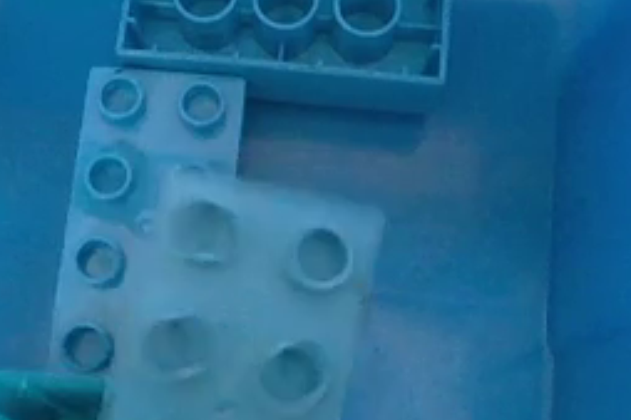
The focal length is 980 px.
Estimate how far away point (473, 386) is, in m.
0.19
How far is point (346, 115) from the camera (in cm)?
20.7
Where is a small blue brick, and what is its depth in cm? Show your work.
Position in the image: (324, 18)
Edge pixels: (126, 1), (450, 27)
Size in pixels = √((450 − 126)² + (27 − 1)²) = 325 px
Physical size ≈ 6.3 cm
Depth = focal length × physical size / size in pixels = 980 × 6.3 / 325 = 19.0 cm
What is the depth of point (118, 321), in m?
0.18
